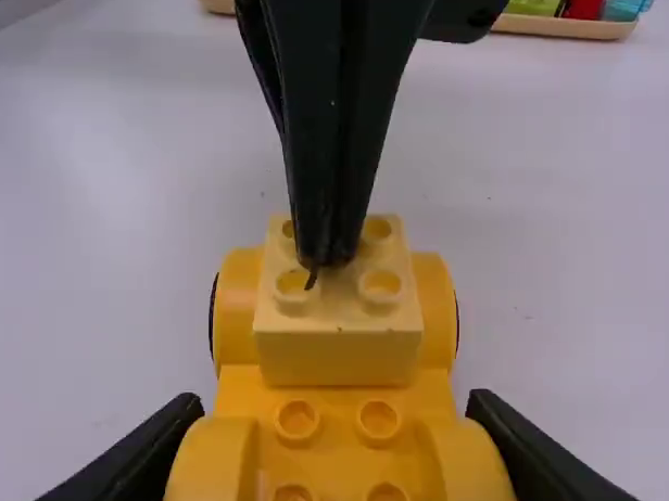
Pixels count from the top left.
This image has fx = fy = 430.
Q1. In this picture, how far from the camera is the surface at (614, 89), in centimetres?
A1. The depth is 28.4 cm.

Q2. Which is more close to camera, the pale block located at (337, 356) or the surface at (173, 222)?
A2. The pale block located at (337, 356) is closer to the camera.

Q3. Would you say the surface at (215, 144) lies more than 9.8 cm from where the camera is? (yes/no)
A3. Yes

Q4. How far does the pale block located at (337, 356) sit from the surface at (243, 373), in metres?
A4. Around 0.024 m, point to point.

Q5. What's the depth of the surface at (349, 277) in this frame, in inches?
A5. About 3.5 in from the camera.

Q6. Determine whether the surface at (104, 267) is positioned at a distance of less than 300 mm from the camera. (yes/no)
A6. Yes

